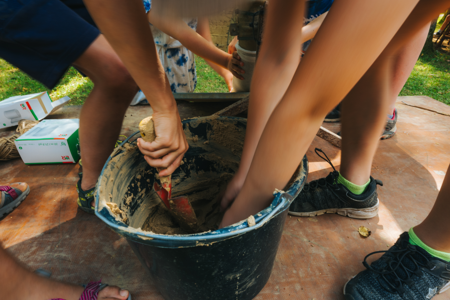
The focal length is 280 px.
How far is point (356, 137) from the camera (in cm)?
63.4
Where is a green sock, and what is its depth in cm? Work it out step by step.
Location: (352, 185)
Opposite edges: (337, 179), (365, 190)
Apparent span = sqrt((365 - 337)^2 + (190 - 179)^2) = 30 px
Actual span: about 7.3 cm
Distance from the camera = focal length * actual span / apparent span = 280 * 7.3 / 30 = 68.1 cm
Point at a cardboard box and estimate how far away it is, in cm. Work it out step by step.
Location: (50, 142)
Opposite edges: (17, 150), (77, 135)
Apparent span = sqrt((77 - 17)^2 + (150 - 135)^2) = 62 px
Actual span: about 19.8 cm
Distance from the camera = focal length * actual span / apparent span = 280 * 19.8 / 62 = 89.4 cm
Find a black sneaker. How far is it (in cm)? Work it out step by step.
Location: (335, 198)
Opposite edges: (296, 197), (377, 199)
Apparent span = sqrt((377 - 296)^2 + (199 - 197)^2) = 81 px
Actual span: about 21.0 cm
Distance from the camera = focal length * actual span / apparent span = 280 * 21.0 / 81 = 72.6 cm
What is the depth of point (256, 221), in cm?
39.5
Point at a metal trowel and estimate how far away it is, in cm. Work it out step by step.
Location: (166, 187)
Opposite edges: (140, 121), (189, 232)
Apparent span = sqrt((189 - 140)^2 + (232 - 121)^2) = 121 px
Actual span: about 25.9 cm
Distance from the camera = focal length * actual span / apparent span = 280 * 25.9 / 121 = 59.9 cm
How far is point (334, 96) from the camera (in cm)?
36.9
